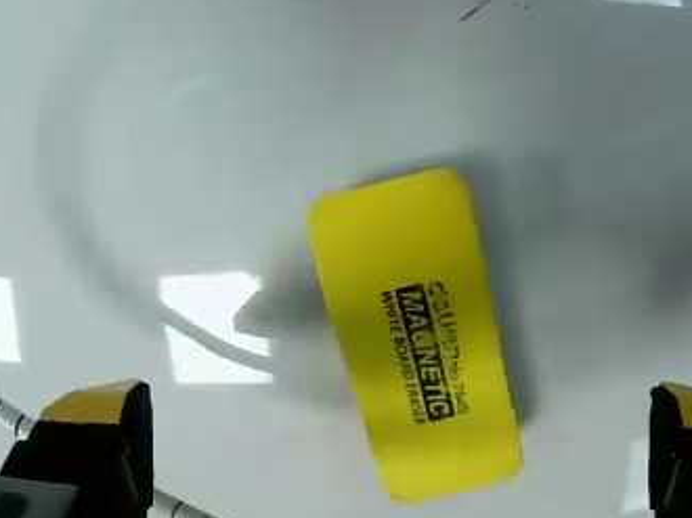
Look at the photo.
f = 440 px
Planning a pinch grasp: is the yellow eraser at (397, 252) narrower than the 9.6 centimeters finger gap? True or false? true
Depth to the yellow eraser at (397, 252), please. about 13.0 centimeters
